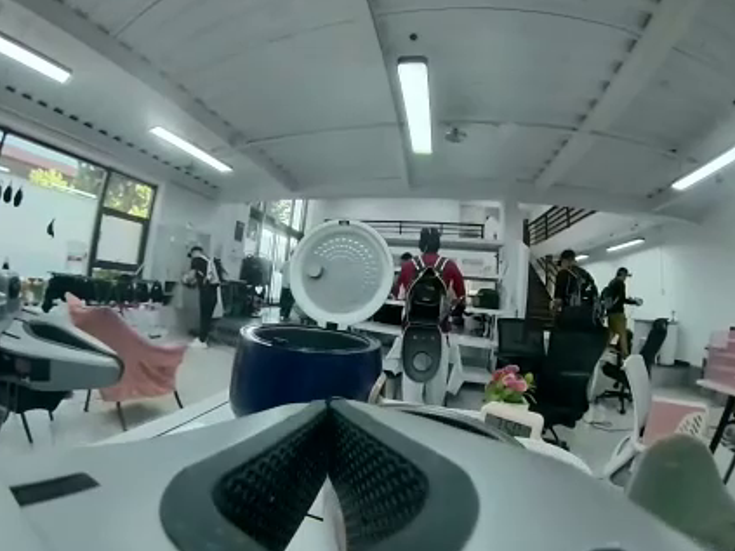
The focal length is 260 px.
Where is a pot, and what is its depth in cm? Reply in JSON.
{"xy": [284, 362], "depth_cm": 38.5}
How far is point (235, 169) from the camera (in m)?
3.713
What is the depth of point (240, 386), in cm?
40.7
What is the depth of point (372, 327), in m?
3.270
